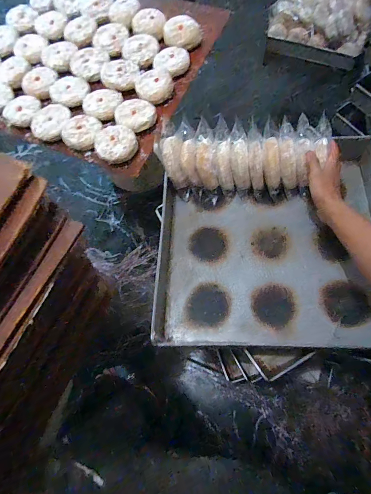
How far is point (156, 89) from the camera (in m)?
0.650
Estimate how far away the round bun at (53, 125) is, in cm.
65.6
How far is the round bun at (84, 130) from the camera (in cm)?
63.8
